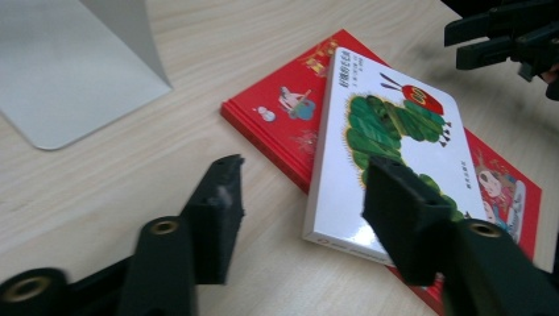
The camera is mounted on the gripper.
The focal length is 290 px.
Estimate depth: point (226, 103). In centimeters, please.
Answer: About 19.8 cm.
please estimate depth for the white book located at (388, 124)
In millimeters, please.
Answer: About 218 mm.
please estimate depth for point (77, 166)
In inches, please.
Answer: About 6.1 in.
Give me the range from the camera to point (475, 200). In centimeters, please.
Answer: About 20.7 cm.
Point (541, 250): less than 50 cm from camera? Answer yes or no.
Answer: Yes.
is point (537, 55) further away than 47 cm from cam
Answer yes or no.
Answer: No.
